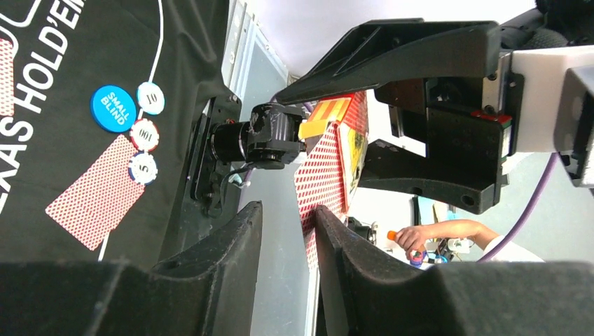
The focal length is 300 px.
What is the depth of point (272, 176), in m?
0.654
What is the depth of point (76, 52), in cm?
29.8
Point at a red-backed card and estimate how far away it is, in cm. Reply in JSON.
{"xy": [90, 209], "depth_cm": 30.3}
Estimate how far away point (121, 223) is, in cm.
33.4
